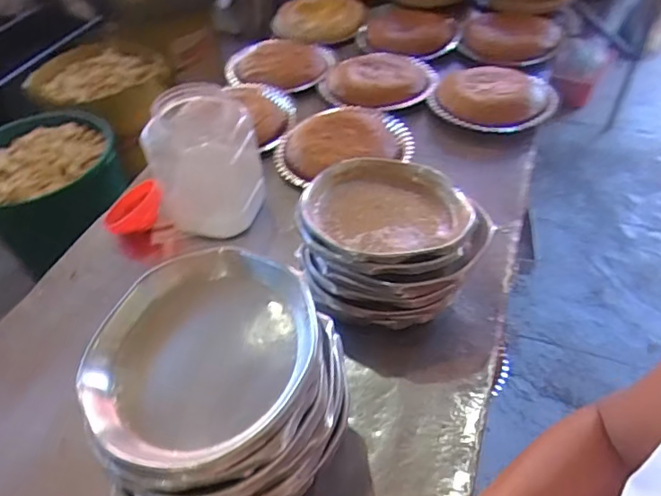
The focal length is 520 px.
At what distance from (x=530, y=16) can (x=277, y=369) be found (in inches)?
40.18

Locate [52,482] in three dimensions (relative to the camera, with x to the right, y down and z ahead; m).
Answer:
(-0.282, 0.237, 0.528)

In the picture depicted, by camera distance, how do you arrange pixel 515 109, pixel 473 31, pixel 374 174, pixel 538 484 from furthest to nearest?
pixel 473 31 > pixel 515 109 > pixel 374 174 > pixel 538 484

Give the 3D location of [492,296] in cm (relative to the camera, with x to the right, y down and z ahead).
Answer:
(20.2, 6.1, 64.8)

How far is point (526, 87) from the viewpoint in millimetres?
901

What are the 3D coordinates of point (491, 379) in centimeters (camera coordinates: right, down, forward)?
(17.5, 14.3, 56.4)

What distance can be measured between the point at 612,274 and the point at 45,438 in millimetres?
1721

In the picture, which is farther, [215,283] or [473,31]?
[473,31]

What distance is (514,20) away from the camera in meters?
1.108

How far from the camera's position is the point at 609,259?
1784mm

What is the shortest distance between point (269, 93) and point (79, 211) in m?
0.776

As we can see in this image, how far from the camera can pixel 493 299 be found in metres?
0.644

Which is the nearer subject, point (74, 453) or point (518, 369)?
point (74, 453)

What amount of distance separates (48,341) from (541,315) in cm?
141.5

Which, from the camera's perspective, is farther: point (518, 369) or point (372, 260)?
point (518, 369)

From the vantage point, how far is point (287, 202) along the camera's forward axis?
2.620ft

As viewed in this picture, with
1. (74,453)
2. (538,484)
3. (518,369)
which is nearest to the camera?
(538,484)

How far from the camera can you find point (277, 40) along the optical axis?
1146 mm

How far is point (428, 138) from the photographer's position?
0.862 meters

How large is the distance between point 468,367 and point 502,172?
36.3 centimetres

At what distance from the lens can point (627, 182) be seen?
2.063m

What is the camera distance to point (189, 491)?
1.274 feet

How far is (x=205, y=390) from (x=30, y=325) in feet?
1.147
